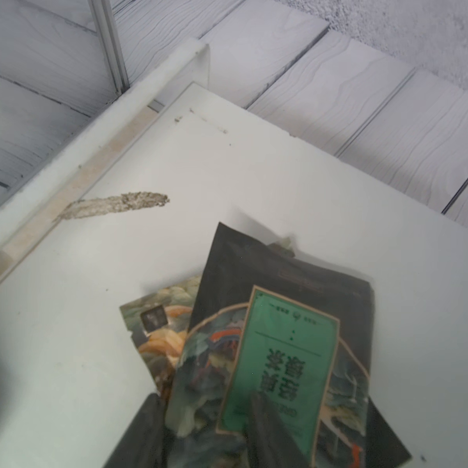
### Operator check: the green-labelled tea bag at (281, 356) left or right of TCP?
Right.

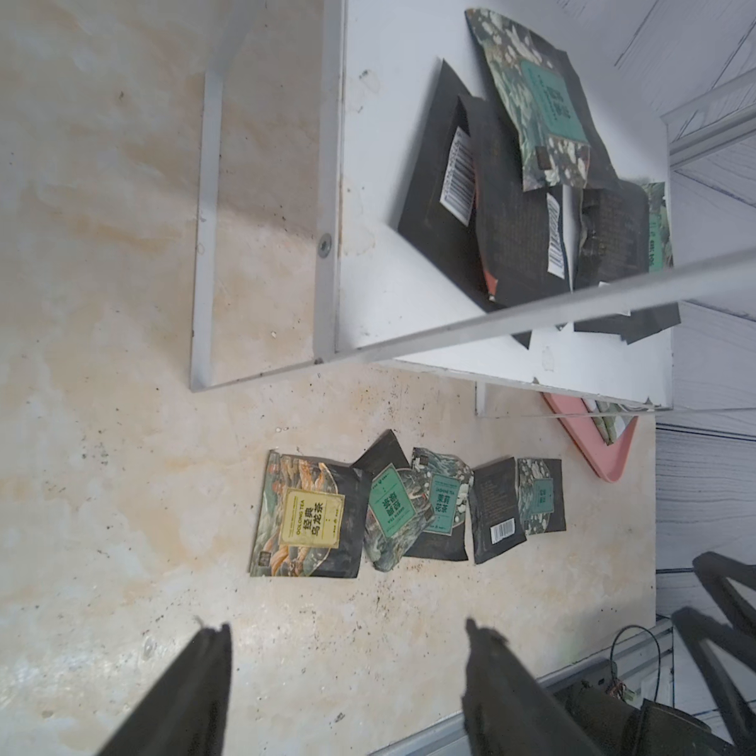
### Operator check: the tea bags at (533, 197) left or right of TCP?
Right.

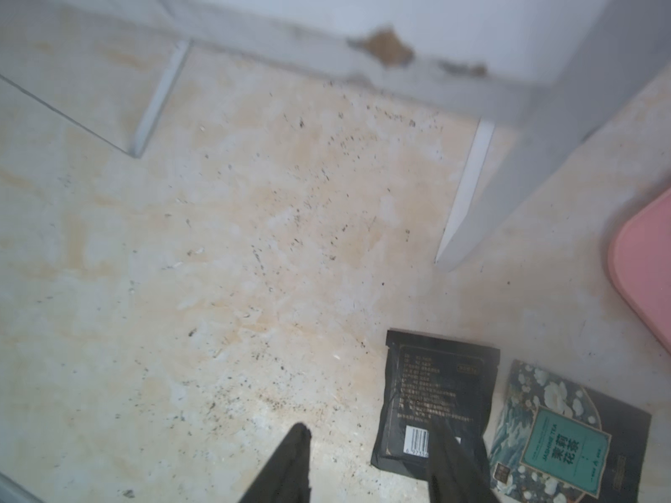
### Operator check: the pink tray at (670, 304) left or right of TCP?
Right.

